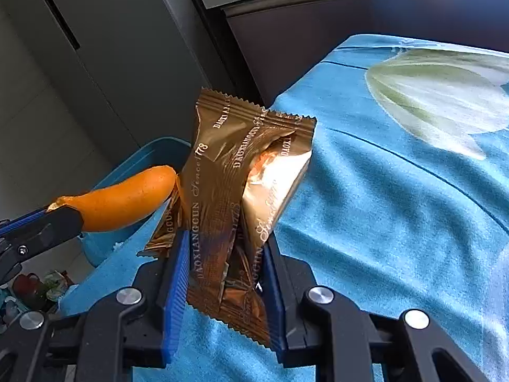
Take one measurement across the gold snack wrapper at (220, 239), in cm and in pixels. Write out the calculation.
Real size ≈ 9.3 cm
Edges: (201, 311), (257, 106)
Apparent size = √((257 - 201)² + (311 - 106)²) = 213 px
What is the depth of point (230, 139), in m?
0.131
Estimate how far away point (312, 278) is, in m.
0.089
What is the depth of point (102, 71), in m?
0.961
